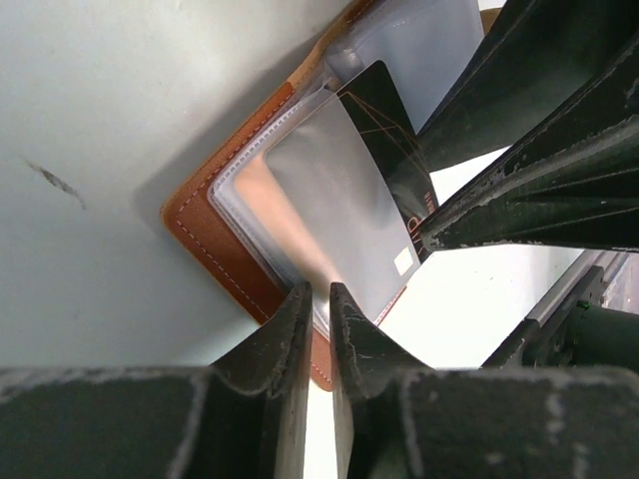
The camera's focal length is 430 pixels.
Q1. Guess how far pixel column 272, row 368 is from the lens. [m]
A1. roughly 0.076 m

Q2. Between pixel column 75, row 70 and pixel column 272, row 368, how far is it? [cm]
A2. roughly 8.1 cm

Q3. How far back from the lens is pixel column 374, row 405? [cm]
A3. roughly 4.3 cm

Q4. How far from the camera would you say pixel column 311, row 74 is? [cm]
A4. roughly 13.9 cm

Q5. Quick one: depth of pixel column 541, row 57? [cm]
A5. roughly 13.1 cm

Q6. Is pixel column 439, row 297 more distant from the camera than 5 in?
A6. yes

